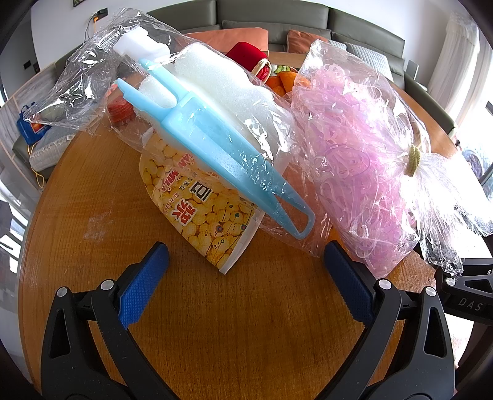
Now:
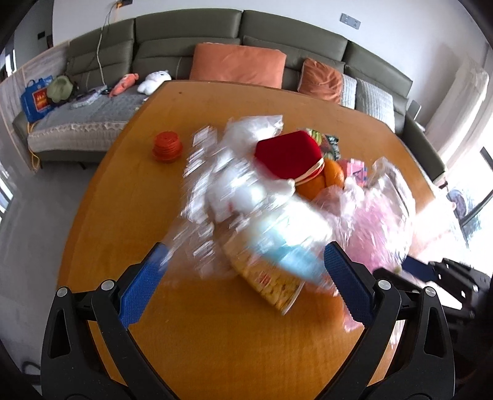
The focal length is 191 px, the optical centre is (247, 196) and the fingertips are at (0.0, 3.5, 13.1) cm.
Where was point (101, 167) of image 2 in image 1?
[69, 146]
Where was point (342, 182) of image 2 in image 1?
[307, 84]
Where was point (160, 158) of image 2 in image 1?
[116, 120]
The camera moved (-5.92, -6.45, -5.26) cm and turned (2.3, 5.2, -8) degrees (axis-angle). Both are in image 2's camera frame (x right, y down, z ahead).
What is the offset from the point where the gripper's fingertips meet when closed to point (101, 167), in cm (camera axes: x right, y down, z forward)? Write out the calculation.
In image 1: (69, 146)
Lens distortion: too large to triangulate
Depth ≈ 21.6 cm
Right of the camera ≈ -21.2 cm
Down from the camera ≈ -4.2 cm
From the fingertips = (right, down, depth) - fingertips = (-21.2, -4.2, 21.6) - (0.0, 3.5, 13.1) = (-21.2, -7.7, 8.5) cm
Between the fingers? no
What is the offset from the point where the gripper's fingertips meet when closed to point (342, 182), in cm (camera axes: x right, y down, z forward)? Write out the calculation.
In image 1: (307, 84)
Lens distortion: too large to triangulate
Depth ≈ 19.6 cm
Right of the camera ≈ 10.7 cm
Down from the camera ≈ -1.6 cm
From the fingertips = (right, down, depth) - fingertips = (10.7, -1.6, 19.6) - (0.0, 3.5, 13.1) = (10.7, -5.1, 6.5) cm
Between the fingers? no
